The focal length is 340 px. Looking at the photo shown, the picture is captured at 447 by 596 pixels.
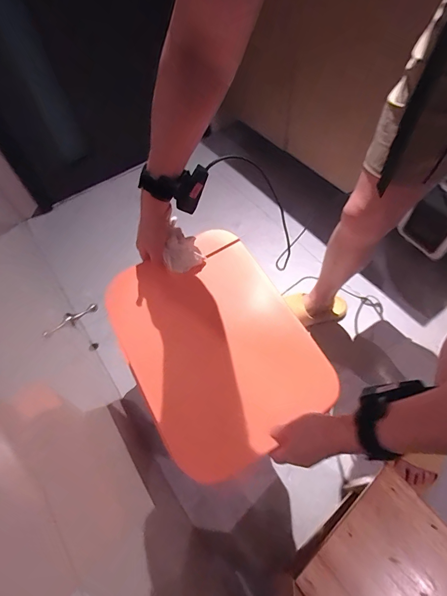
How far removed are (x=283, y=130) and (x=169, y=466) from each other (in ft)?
3.509

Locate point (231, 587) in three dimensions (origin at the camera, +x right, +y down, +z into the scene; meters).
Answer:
(0.017, 0.600, 0.704)

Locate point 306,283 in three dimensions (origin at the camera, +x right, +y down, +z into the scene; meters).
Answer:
(0.283, -0.048, 1.161)

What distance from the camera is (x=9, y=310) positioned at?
116.7 cm

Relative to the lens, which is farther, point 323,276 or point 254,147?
point 254,147

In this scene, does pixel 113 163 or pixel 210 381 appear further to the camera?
pixel 113 163

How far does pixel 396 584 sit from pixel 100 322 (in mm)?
887

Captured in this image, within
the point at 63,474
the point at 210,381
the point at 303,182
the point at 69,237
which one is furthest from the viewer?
the point at 69,237

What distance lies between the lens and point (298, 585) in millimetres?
494

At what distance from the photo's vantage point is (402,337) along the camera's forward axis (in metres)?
0.981

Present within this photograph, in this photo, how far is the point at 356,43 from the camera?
3.357 ft

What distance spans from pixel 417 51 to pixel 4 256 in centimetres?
127.5

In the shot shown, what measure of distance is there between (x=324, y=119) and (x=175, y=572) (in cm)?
131.2

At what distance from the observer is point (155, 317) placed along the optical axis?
21.17 inches

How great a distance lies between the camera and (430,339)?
38.23 inches

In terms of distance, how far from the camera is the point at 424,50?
1.543 ft

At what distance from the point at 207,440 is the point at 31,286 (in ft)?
3.557

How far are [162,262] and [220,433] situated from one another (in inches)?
10.96

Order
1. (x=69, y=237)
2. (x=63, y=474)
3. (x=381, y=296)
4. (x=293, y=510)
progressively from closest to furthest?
1. (x=63, y=474)
2. (x=293, y=510)
3. (x=381, y=296)
4. (x=69, y=237)

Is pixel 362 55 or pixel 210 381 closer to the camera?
pixel 210 381

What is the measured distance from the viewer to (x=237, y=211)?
120.1 centimetres

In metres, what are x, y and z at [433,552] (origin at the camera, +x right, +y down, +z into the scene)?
(0.314, 0.381, 0.508)

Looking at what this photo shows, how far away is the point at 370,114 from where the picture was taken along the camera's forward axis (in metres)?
1.139
